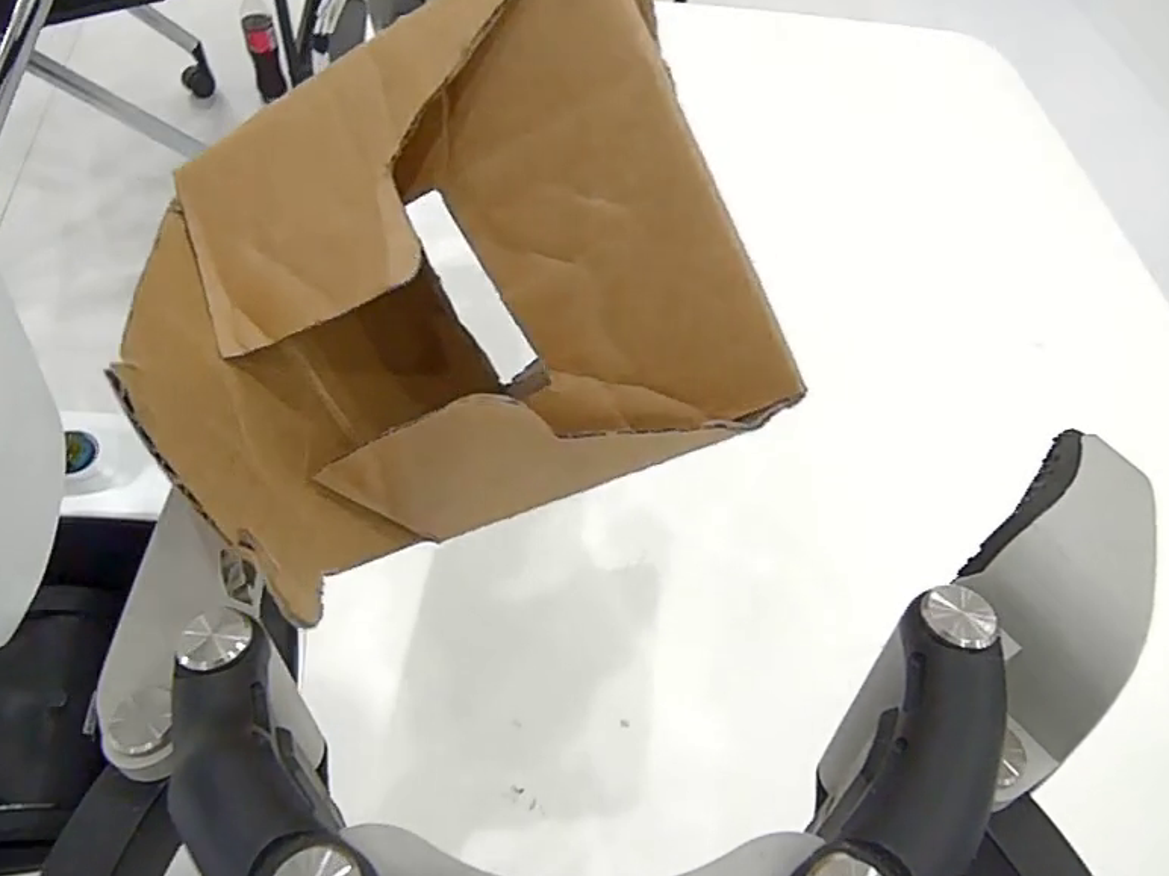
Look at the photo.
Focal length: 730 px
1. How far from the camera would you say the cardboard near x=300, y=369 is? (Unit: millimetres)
Approx. 122mm
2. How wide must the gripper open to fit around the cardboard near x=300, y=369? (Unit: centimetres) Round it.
Approx. 9cm
